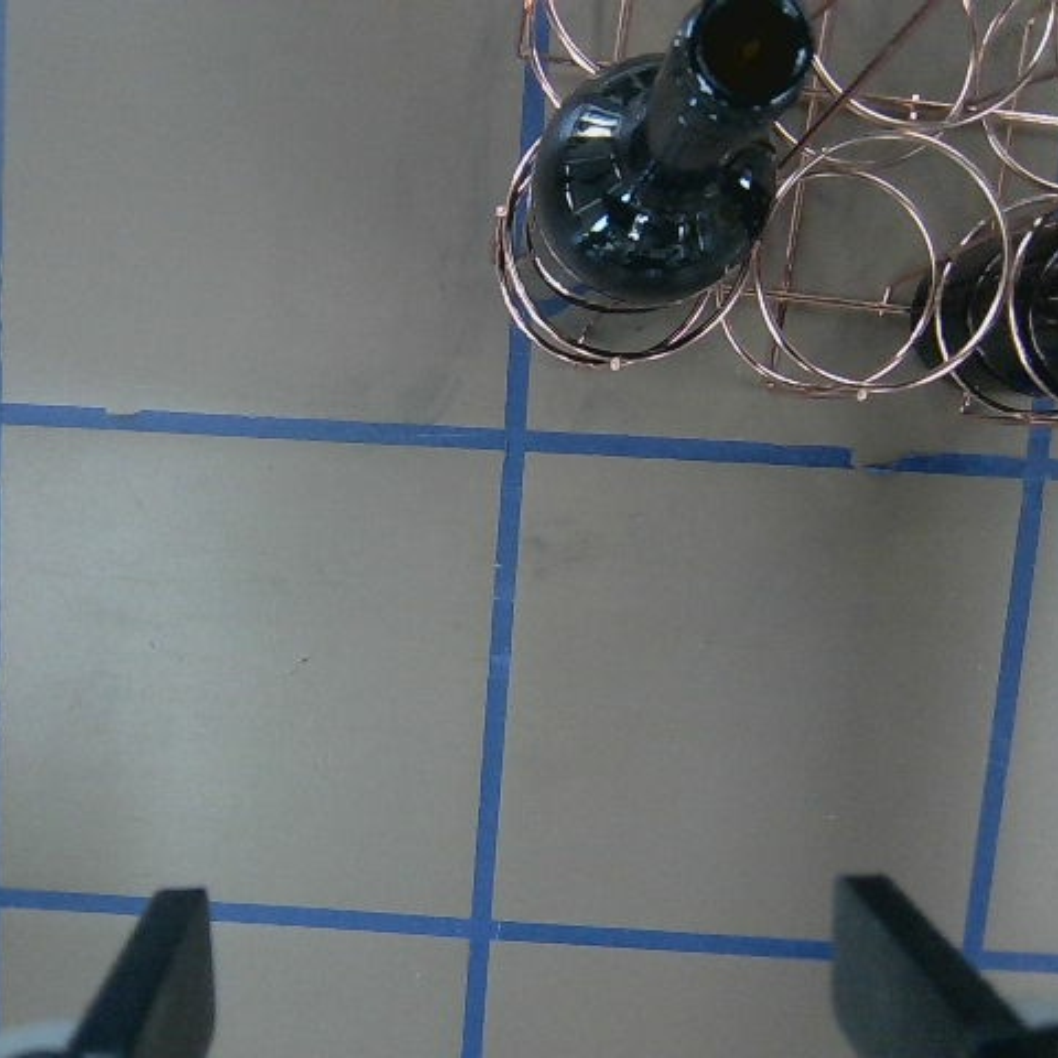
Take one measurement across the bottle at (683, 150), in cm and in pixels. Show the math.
True span ~ 6.6 cm
Endpoints: (554, 115), (773, 175)
Span in pixels = sqrt((773 - 554)**2 + (175 - 115)**2) = 227 px
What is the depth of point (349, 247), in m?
0.46
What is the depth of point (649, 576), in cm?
47.7
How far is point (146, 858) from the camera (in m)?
0.50
